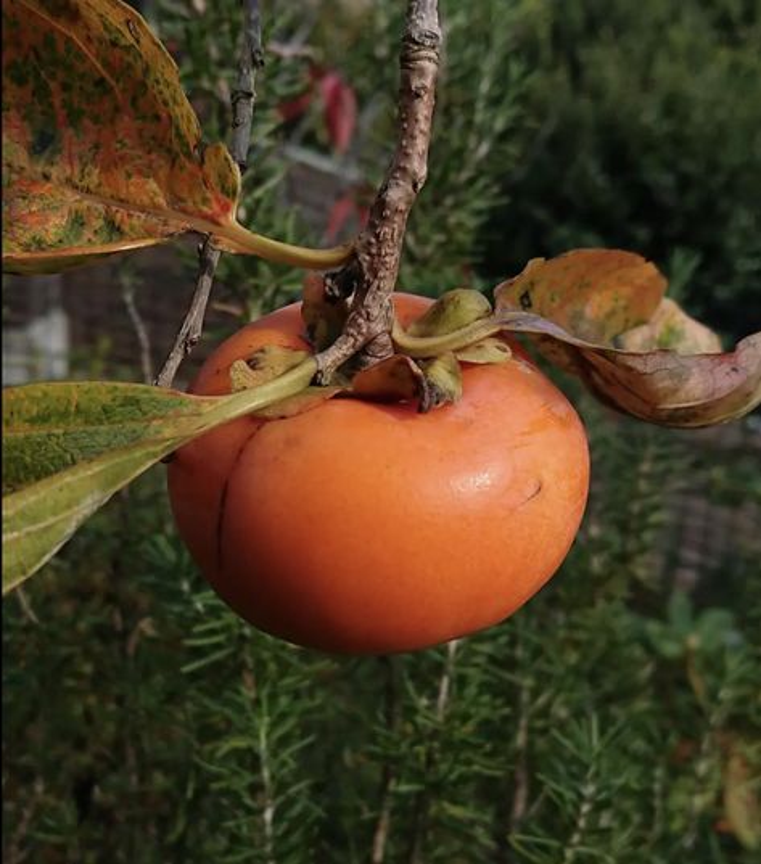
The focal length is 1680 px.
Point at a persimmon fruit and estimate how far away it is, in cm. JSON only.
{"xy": [382, 504], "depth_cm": 29.0}
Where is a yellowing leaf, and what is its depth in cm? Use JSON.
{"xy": [629, 340], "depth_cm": 35.1}
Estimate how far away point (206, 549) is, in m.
0.306
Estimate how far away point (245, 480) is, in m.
0.296
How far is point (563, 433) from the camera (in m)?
0.311
